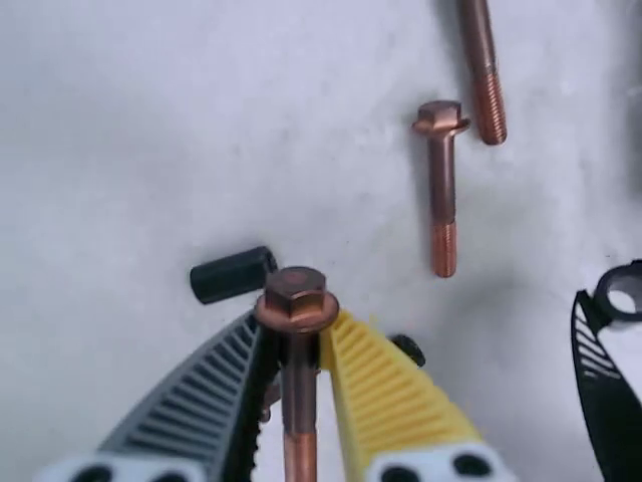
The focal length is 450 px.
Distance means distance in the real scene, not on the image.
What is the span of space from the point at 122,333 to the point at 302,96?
0.453 feet

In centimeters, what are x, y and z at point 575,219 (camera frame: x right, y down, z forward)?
(11.0, -1.0, 19.6)

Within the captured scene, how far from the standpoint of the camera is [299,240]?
200 millimetres

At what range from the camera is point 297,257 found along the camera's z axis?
0.20m

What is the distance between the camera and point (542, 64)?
17.3 centimetres

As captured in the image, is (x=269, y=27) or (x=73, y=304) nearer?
(x=269, y=27)

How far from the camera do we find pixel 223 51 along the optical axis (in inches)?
6.72

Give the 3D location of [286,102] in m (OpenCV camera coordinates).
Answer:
(-0.014, -0.055, 0.178)

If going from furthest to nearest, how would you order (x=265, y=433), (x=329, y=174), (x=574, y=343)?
(x=265, y=433), (x=329, y=174), (x=574, y=343)

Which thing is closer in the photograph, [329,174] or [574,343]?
[574,343]

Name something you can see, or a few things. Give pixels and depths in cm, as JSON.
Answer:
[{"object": "copper bolt", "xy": [295, 302], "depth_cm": 11.4}]

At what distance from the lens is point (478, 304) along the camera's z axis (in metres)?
0.21

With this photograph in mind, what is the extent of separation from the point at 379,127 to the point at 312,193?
1.52 inches

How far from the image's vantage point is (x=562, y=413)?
9.30 inches

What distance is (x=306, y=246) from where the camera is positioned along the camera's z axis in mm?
201

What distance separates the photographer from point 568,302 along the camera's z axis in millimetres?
212

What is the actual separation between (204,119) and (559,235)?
0.16 meters

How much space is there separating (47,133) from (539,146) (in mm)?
197
